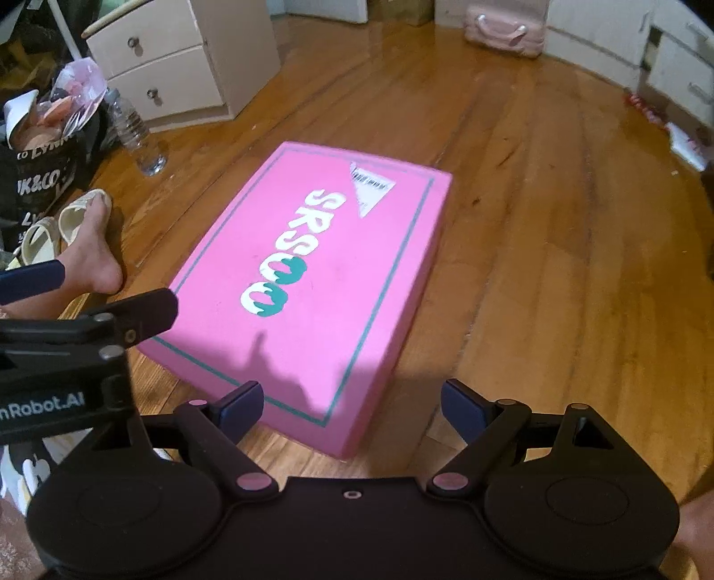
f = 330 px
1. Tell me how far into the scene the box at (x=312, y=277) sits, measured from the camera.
0.263m from the camera.
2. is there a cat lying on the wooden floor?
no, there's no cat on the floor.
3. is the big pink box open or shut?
the pink box is shut.
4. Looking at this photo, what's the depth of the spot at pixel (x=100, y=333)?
Its depth is about 0.080m.
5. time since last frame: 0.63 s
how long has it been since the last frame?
0.63 s
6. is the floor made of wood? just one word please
yes
